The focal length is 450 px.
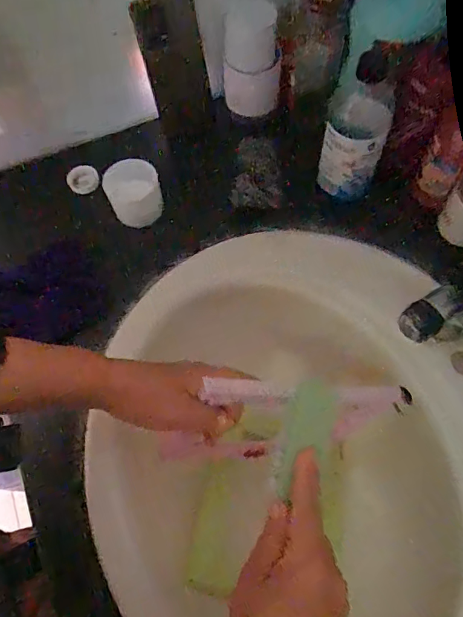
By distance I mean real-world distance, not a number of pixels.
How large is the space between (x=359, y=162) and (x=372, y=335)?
20.4 centimetres

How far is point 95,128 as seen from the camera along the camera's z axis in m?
0.642

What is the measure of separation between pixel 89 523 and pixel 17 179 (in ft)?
1.392

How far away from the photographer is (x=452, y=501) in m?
0.441

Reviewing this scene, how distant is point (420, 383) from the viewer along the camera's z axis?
481mm

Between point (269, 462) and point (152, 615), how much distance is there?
17.6 cm

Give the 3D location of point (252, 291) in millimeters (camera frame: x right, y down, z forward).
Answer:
(25, -20, 524)

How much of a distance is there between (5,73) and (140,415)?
435 mm

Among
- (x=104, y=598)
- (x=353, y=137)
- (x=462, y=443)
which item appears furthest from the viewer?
(x=353, y=137)

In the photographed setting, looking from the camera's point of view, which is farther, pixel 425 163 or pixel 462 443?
pixel 425 163

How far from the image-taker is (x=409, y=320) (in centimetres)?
37.5

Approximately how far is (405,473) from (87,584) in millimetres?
331

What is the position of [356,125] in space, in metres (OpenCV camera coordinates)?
(0.139, -0.203, 0.498)

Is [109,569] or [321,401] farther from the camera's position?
[321,401]

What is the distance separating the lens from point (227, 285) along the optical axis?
0.522 metres

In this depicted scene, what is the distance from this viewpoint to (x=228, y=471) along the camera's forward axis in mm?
469

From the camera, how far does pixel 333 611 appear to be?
299 millimetres

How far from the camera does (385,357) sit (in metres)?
0.491

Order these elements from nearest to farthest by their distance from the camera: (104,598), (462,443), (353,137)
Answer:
(104,598) → (462,443) → (353,137)

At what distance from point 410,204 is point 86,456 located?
0.471 meters

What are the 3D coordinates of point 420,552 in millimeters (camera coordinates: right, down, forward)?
(183, 236, 434)

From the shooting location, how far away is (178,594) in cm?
41.4

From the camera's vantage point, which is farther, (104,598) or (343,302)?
(343,302)
